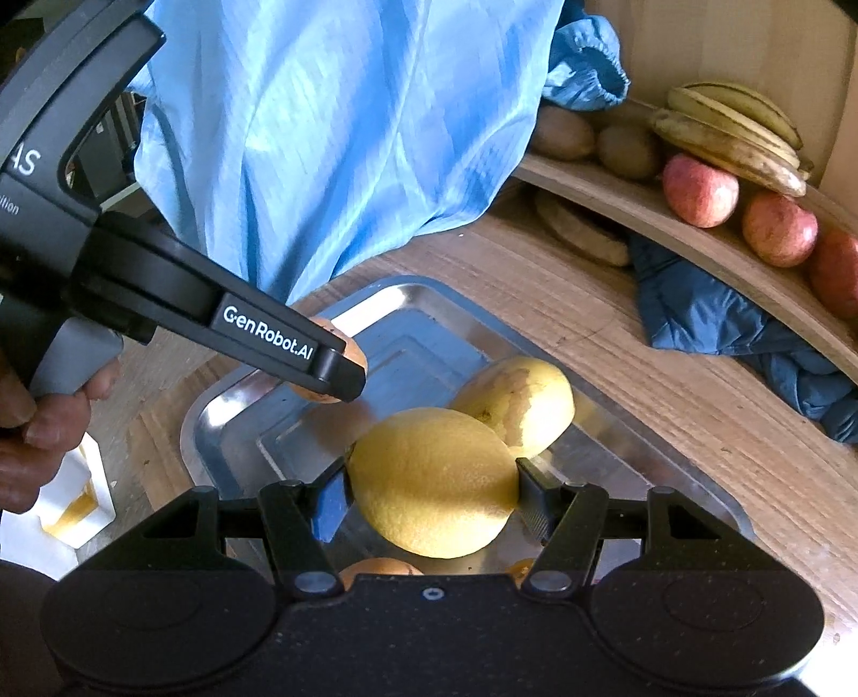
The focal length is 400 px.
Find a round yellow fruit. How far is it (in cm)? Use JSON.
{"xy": [433, 477], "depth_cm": 11.3}
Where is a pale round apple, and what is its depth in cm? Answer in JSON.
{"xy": [701, 194], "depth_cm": 21.5}
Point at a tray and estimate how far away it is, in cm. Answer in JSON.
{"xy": [248, 434], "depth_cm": 21.1}
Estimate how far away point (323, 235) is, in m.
0.279
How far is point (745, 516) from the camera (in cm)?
15.8
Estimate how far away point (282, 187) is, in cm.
25.8
